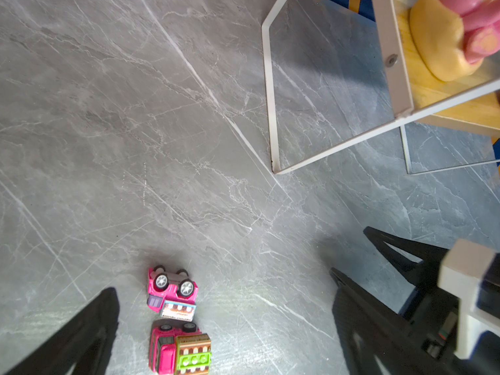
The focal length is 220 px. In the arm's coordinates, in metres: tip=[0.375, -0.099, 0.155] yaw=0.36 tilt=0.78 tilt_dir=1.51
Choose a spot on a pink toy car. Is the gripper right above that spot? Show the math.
Pink toy car: at (173, 290)
Going straight down, the gripper lands at: (172, 259)
Offset right in the image ≈ -0.002 m
Offset up in the image ≈ -0.020 m
Image right, in the arm's axes = (cos(yaw), sin(yaw)) = (cos(0.36), sin(0.36)) = (0.936, 0.352)
Image up, in the arm's axes = (-sin(yaw), cos(yaw)) = (-0.352, 0.936)
Move = offset right · image right + offset up · image up = -0.002 · (0.936, 0.352) + (-0.020) · (-0.352, 0.936) = (0.005, -0.019) m
Goal = tip + move = (0.375, -0.099) + (0.005, -0.019) = (0.380, -0.118) m
Length of the move = √(0.005² + (-0.019)²) = 0.01965 m
Lined up (within 0.02 m)? 0.01965 < 0.02, so yes
